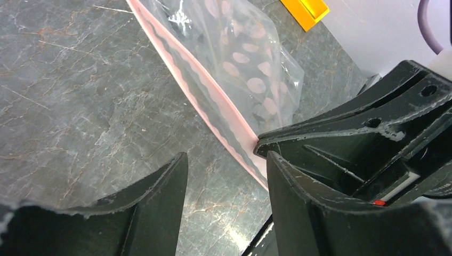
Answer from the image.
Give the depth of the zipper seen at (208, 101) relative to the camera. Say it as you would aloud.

one hundred sixty-eight millimetres

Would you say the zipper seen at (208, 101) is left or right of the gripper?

left

